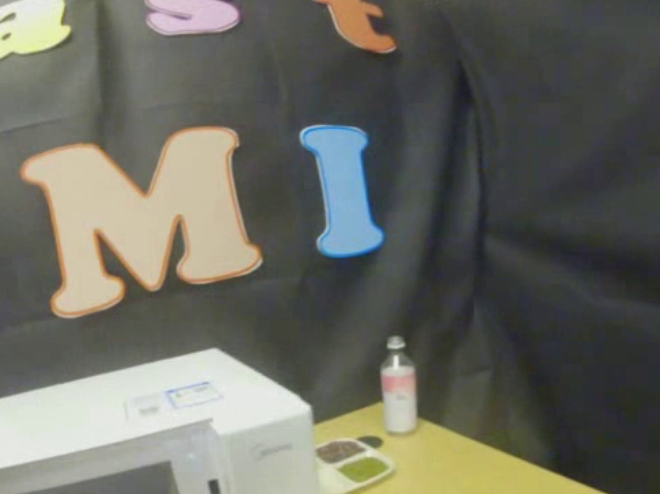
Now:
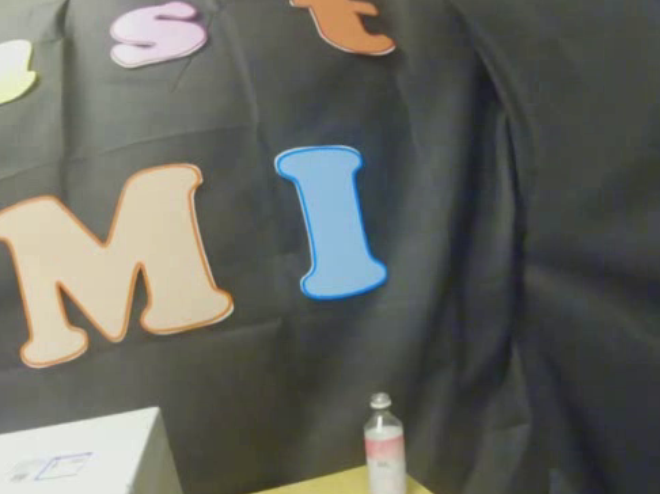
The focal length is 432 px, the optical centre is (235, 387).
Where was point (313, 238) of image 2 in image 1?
[328, 203]
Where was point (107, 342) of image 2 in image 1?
[144, 291]
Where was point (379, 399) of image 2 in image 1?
[394, 341]
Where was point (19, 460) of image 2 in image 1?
[129, 398]
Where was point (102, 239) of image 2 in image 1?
[144, 190]
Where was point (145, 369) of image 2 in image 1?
[171, 320]
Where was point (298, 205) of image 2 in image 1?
[317, 175]
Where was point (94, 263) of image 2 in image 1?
[134, 213]
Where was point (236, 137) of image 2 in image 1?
[266, 110]
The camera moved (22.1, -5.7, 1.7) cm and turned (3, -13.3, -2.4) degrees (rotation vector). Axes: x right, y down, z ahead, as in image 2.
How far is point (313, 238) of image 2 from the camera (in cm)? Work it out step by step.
In image 1: (328, 203)
Lens distortion: too large to triangulate
Depth ≈ 66.3 cm
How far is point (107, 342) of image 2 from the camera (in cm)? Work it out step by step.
In image 1: (144, 291)
Lens distortion: too large to triangulate
Depth ≈ 67.0 cm
